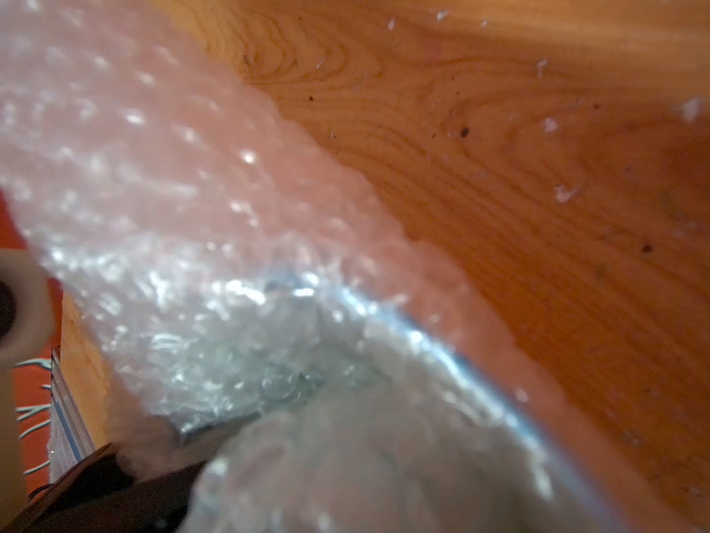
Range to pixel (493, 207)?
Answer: approximately 88 mm
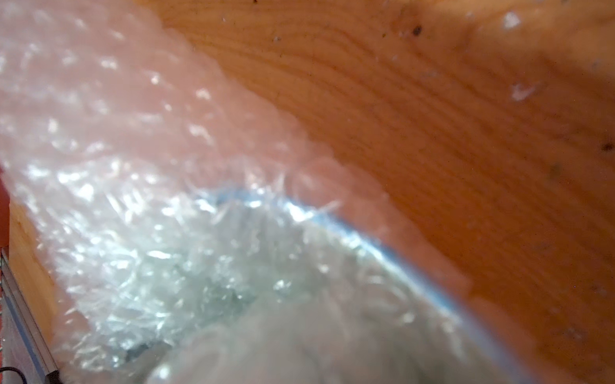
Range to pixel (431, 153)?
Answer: approximately 85 mm
